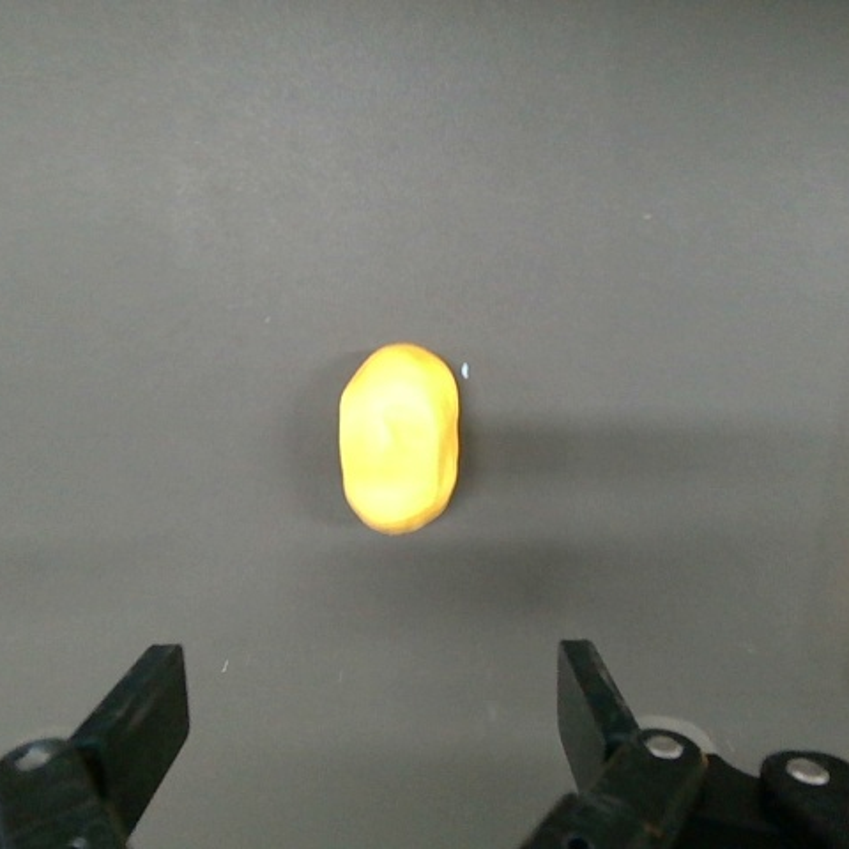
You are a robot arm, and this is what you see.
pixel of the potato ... x=400, y=437
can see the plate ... false
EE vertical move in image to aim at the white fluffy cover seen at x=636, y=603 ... can't see any white fluffy cover
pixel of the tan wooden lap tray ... not in this picture
